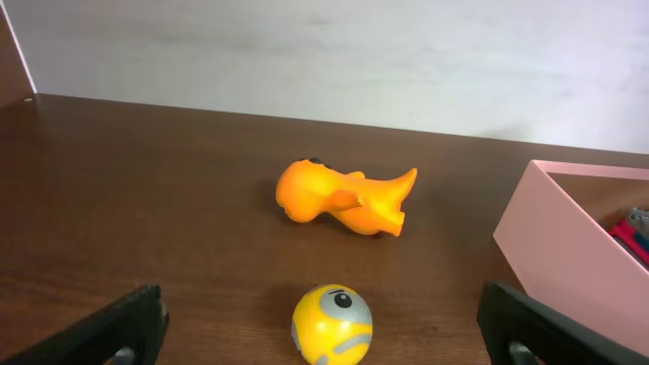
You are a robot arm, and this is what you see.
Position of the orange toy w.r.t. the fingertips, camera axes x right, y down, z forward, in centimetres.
(3.5, -1.6, 22.6)

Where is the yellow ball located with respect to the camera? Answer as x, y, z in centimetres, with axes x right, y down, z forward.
(0.4, 8.8, 22.0)

